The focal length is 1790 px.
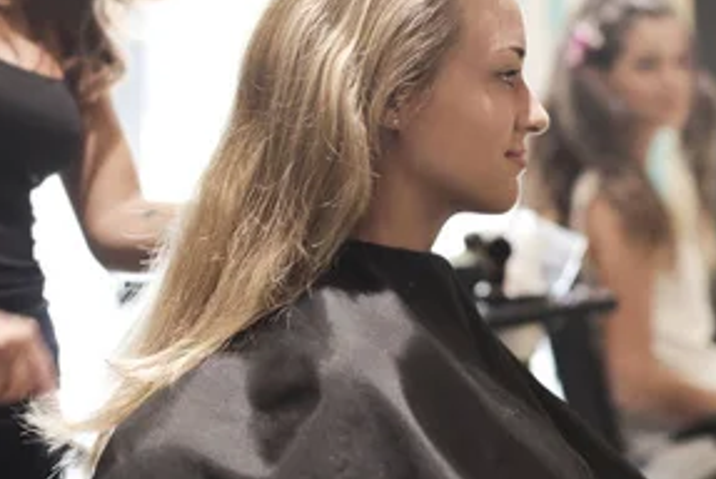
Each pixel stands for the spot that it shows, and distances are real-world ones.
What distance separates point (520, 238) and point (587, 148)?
18.4 inches

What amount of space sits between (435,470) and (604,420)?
2.32 m

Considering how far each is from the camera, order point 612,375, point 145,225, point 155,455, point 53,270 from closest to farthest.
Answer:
point 155,455 < point 145,225 < point 53,270 < point 612,375

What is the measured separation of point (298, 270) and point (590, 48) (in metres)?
2.53

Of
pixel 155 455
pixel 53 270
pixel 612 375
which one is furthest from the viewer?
pixel 612 375

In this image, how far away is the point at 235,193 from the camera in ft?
5.09

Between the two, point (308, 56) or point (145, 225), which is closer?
point (308, 56)

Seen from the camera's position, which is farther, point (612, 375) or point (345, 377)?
point (612, 375)

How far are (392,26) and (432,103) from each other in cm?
8

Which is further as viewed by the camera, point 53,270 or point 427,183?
point 53,270

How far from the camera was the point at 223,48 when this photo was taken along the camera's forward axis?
3.72 m

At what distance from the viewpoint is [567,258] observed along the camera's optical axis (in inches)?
140

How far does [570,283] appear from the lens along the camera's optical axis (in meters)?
3.53

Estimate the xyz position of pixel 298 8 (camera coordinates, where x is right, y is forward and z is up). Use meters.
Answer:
(-0.05, 1.53, 0.20)

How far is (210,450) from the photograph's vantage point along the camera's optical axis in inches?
57.0

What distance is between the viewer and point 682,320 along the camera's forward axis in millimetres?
3965

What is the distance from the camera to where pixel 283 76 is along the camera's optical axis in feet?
4.99

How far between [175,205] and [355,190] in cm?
69

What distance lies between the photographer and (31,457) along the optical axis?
2.09 metres

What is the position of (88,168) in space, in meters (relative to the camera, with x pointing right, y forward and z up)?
(-0.34, 2.24, 0.09)

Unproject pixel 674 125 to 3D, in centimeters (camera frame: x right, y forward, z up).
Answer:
(71, 398, 25)

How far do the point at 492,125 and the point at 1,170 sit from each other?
731mm

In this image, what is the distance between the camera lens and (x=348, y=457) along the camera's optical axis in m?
1.47
